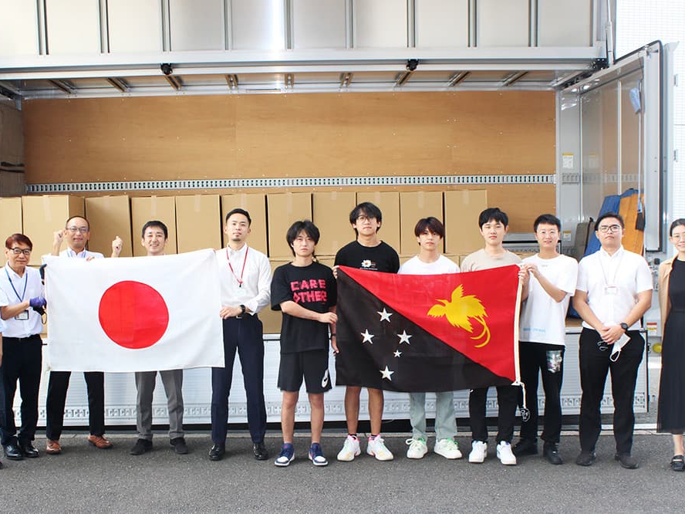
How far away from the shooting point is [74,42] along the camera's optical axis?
18.7ft

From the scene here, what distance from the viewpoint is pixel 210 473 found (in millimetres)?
4368

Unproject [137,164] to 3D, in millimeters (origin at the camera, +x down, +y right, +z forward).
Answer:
(-1000, -2224, 6590)

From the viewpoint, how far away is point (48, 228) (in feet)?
19.3

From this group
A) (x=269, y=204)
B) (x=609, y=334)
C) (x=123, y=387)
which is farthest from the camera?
(x=269, y=204)

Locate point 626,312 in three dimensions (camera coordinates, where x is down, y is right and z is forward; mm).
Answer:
(399, 2028, 4424)

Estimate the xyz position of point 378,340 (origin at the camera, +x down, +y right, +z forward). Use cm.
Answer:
(63, 27, 465)

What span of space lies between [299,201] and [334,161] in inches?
28.7

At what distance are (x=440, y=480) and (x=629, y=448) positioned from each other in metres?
1.45

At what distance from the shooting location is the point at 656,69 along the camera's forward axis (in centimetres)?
501

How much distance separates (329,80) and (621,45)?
2874 millimetres

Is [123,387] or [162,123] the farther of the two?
[162,123]

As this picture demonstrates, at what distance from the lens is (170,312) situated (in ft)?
15.8

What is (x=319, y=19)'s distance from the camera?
5746 mm

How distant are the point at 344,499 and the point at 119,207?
3848 mm

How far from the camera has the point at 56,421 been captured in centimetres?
482

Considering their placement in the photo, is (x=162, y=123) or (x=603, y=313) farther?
(x=162, y=123)

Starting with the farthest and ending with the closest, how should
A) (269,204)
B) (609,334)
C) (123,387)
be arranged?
(269,204) > (123,387) > (609,334)

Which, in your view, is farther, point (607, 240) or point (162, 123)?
point (162, 123)

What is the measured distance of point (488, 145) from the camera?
6.77m

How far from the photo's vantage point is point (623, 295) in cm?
444

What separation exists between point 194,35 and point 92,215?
2.08 metres

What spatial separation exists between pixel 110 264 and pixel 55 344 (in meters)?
0.77
